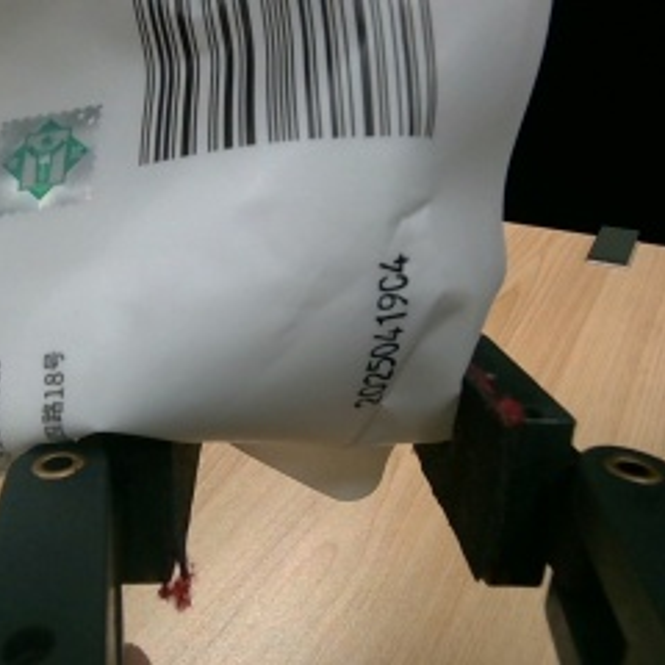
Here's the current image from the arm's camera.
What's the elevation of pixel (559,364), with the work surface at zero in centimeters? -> 0.0
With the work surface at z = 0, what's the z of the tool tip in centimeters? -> 10.4
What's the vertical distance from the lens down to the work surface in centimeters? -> 17.5
